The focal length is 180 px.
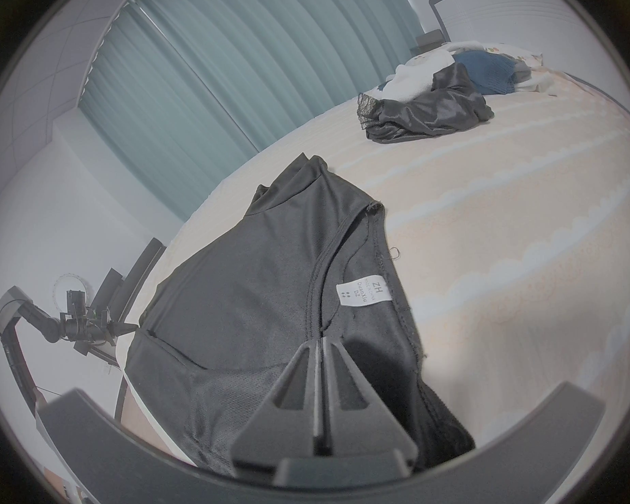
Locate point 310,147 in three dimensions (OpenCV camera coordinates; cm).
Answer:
(-1.4, -29.7, 45.6)

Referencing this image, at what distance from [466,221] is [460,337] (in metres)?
0.083

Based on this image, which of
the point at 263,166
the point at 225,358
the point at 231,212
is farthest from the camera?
the point at 263,166

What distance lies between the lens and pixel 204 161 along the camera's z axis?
1483 millimetres

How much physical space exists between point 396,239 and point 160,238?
8.818 ft

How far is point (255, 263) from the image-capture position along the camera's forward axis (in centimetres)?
20.9

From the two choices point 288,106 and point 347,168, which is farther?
point 288,106

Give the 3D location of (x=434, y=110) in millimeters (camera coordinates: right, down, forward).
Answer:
(163, -193, 170)

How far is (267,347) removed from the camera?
12.7 cm

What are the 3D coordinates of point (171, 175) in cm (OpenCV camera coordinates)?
(-164.7, -87.0, 158.2)

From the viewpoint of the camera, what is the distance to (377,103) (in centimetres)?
22.7

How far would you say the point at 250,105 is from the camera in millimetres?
1116

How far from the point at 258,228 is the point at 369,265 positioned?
0.634 feet

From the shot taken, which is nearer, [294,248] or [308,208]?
[294,248]

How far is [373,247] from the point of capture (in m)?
0.135

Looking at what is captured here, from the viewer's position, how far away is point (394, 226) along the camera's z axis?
0.456ft

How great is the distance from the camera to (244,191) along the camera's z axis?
0.515 m

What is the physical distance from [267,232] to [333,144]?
264 millimetres

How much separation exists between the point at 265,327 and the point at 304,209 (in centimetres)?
14.8

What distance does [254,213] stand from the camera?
310 mm

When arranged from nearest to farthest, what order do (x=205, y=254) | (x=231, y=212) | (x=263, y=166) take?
(x=205, y=254) < (x=231, y=212) < (x=263, y=166)

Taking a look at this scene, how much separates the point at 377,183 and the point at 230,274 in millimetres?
220
